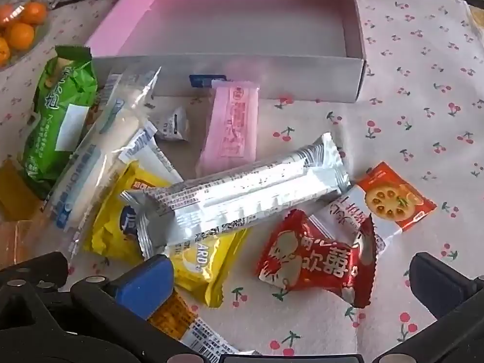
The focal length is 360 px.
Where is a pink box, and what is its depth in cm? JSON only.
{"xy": [282, 27], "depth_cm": 36.6}
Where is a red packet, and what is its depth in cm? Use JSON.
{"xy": [301, 257], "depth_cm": 20.0}
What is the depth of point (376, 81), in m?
0.317
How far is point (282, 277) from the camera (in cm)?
20.5
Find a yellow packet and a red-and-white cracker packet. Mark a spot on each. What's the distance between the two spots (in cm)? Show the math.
Yellow packet: pixel (201, 264), depth ≈ 19.5 cm
Red-and-white cracker packet: pixel (382, 194), depth ≈ 23.2 cm
Gap across the image ≈ 11.6 cm
Depth gap = 23.2 − 19.5 = 3.7 cm
Total distance = √(gap across the image² + depth gap²) = √(11.6² + 3.7²) = 12.2 cm
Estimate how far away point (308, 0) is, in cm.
40.4
